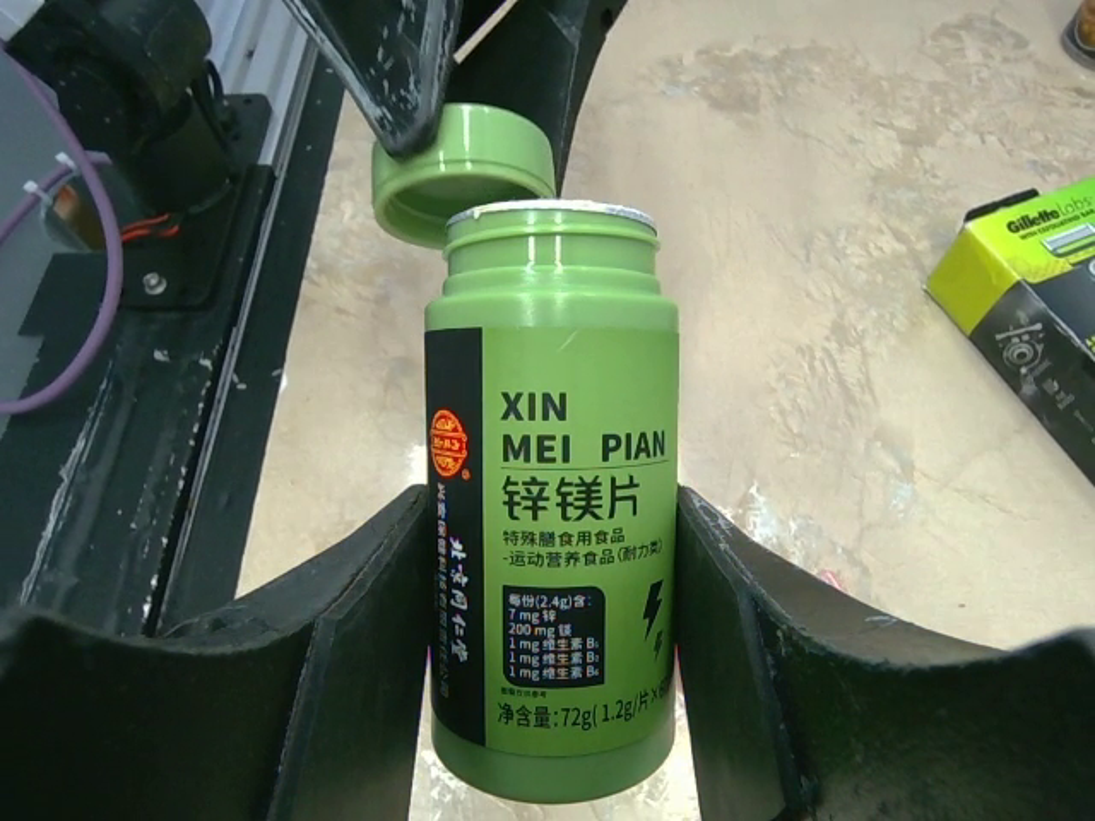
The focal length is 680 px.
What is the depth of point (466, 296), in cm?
11.3
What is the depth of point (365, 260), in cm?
43.7
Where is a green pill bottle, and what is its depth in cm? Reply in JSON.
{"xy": [553, 324], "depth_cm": 10.8}
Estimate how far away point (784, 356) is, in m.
0.39
